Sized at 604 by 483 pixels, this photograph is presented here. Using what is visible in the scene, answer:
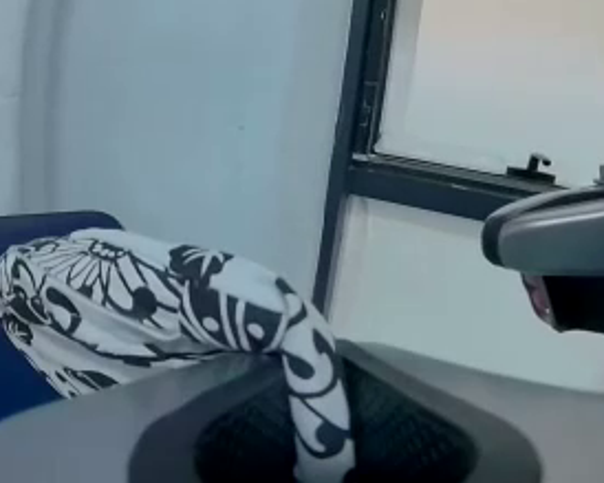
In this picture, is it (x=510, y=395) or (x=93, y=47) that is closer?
(x=510, y=395)

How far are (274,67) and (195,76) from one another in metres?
0.18

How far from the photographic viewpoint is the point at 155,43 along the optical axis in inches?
22.90

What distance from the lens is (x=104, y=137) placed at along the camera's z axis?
2.364 feet

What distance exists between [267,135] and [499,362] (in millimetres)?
847

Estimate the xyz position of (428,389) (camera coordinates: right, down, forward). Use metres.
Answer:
(0.031, 0.038, 0.080)

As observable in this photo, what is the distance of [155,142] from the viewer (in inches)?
25.70

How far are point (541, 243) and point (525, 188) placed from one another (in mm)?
648

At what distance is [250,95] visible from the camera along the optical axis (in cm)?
52.1

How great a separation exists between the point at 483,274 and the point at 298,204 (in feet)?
1.64

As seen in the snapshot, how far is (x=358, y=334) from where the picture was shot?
0.97 metres

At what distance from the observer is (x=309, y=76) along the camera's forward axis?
0.53 meters

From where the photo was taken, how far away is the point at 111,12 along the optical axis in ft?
2.00

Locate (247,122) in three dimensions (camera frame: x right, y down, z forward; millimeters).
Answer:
(-94, -201, 538)

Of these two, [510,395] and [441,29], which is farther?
[441,29]

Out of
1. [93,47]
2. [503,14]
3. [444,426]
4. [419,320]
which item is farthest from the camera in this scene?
[419,320]

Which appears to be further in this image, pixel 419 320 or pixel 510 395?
pixel 419 320

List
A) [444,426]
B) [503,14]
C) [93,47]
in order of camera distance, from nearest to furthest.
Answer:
[444,426] → [503,14] → [93,47]

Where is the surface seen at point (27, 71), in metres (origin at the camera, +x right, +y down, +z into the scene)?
(-0.890, -0.498, 0.803)

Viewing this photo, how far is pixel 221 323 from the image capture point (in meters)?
0.09

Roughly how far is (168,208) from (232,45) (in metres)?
0.36

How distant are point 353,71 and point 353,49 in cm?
5.0

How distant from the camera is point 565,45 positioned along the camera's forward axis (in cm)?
54.2
